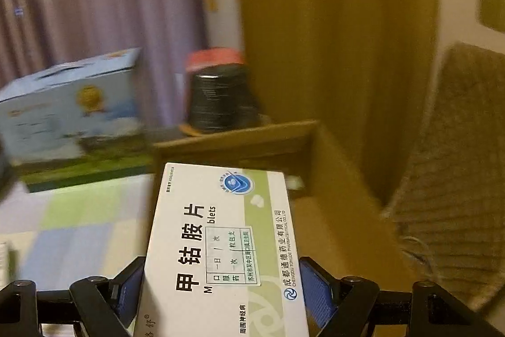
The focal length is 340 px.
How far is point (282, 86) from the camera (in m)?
0.71
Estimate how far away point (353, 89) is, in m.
0.74
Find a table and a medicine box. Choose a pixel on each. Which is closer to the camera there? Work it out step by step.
Table: at (2, 227), depth ≈ 52.2 cm
Medicine box: at (225, 259), depth ≈ 13.6 cm
Depths: 13.6 < 52.2
Answer: medicine box
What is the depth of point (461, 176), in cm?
59.7
